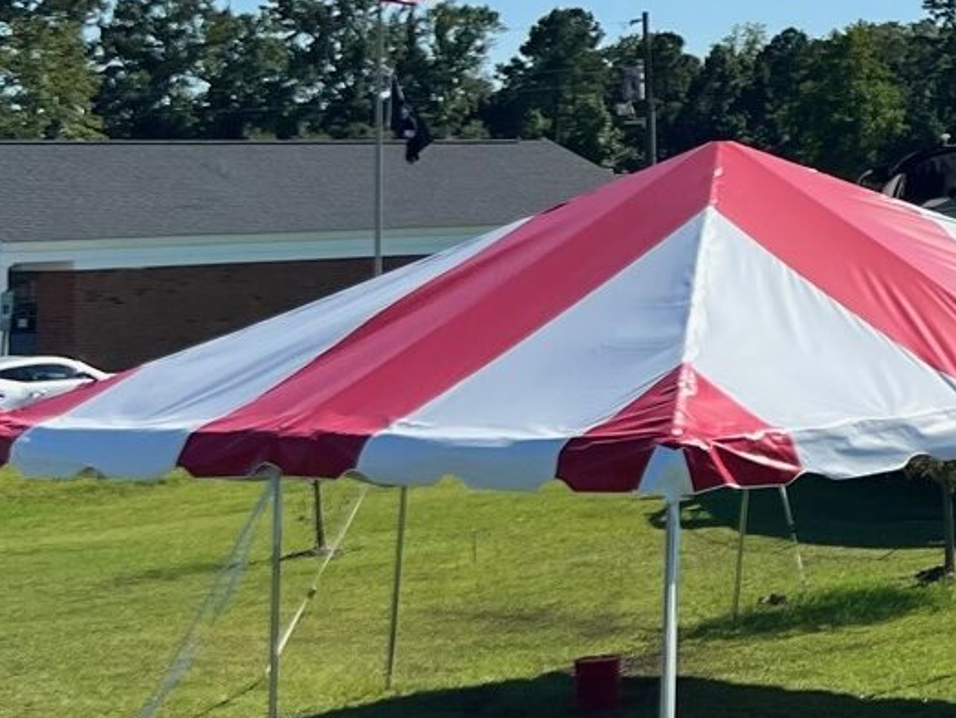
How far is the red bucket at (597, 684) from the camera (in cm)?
1407.0
